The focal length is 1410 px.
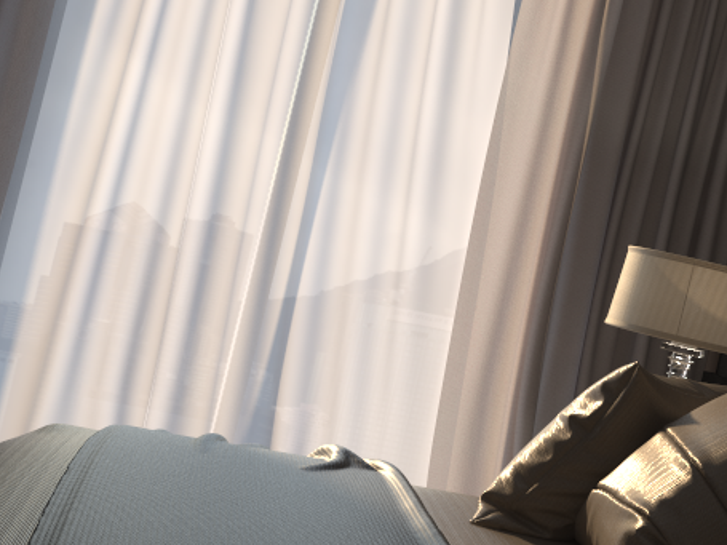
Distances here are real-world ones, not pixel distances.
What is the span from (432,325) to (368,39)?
3.24 feet

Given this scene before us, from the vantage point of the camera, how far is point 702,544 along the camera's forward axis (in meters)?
2.14

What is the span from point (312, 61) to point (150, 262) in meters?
0.82

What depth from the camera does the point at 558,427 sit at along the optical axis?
2.67 metres

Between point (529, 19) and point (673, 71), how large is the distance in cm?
57

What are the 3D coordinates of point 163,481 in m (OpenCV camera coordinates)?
(-0.32, 0.35, 2.43)

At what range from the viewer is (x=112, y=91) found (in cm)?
449

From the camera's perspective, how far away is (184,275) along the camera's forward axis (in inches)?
185

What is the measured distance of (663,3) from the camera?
4923 mm

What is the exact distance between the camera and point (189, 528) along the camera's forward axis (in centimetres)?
212

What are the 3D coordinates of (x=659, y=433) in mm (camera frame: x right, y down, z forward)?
(510, 282, 2403)

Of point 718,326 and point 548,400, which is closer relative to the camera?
point 718,326

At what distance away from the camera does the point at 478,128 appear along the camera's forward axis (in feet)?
15.9

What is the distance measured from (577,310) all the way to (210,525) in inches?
114

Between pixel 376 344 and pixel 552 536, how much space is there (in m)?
2.19

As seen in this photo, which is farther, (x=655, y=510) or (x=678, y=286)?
(x=678, y=286)

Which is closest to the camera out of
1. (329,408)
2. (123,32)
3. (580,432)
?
(580,432)

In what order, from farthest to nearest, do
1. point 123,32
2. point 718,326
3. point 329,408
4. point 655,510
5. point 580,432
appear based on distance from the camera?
point 329,408
point 123,32
point 718,326
point 580,432
point 655,510

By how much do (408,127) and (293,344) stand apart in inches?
32.2

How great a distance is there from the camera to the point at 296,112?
4.67 metres

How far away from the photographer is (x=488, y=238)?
191 inches

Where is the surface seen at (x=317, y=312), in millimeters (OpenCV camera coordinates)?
(-145, 132, 4758)
